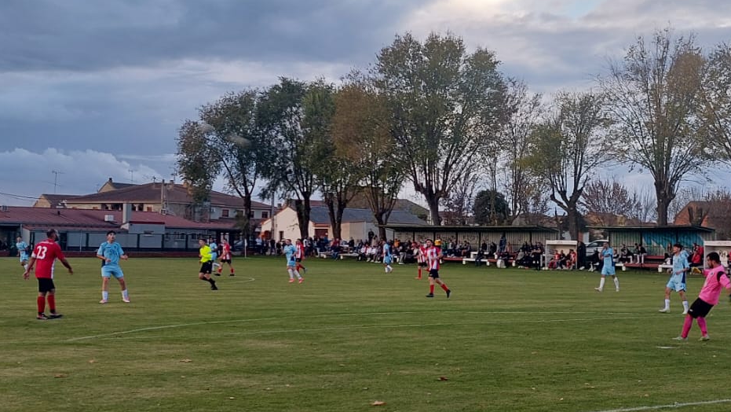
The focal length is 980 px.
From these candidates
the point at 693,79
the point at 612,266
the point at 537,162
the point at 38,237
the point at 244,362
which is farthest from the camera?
the point at 38,237

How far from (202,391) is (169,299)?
54.8 ft

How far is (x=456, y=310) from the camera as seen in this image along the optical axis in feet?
82.5

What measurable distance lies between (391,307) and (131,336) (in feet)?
30.7

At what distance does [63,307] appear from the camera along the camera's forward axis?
24.8 m

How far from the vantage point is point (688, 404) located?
1068 cm

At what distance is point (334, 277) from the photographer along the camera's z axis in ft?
154

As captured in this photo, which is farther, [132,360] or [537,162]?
[537,162]

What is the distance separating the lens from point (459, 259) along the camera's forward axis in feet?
237

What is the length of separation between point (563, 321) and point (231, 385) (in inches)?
424

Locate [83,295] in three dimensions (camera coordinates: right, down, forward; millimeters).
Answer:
(-7907, 2583, 29579)

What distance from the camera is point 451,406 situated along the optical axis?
10.7 metres

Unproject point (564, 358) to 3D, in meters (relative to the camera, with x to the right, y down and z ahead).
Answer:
(3.08, 2.36, 14.82)

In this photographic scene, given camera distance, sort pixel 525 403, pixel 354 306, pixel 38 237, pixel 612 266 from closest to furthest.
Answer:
1. pixel 525 403
2. pixel 354 306
3. pixel 612 266
4. pixel 38 237

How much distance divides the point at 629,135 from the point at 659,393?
5500cm

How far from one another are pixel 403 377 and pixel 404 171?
63.0 metres

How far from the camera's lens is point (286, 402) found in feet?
36.6

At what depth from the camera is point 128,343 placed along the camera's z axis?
1712 centimetres

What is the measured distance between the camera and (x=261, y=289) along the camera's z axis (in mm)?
34655

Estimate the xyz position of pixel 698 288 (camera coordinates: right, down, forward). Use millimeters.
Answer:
(13836, 3401, 39223)

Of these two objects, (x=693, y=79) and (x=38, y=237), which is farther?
(x=38, y=237)

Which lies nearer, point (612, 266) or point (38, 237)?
point (612, 266)

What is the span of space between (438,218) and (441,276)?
26456 mm
